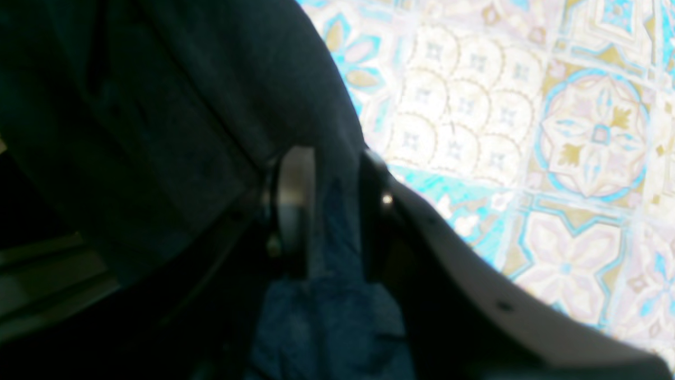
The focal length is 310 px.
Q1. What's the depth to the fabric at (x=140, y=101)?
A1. 134 mm

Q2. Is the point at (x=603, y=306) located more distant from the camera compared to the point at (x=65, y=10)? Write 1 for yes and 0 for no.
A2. 1

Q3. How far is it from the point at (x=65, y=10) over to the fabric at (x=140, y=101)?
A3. 49 mm

